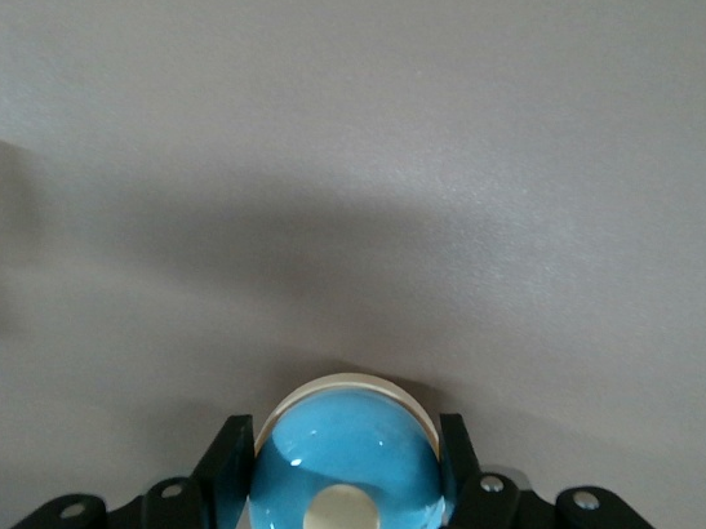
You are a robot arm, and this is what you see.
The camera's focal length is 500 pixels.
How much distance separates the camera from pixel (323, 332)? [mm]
Roughly 179 mm.
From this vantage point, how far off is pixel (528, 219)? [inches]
Looks like 7 in.
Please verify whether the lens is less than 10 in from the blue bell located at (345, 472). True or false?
true
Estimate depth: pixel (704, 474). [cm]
Somewhere near 17 cm.
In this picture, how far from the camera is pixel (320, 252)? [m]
I'd estimate 0.18 m.
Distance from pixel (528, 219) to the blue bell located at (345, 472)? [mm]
Roughly 104 mm.
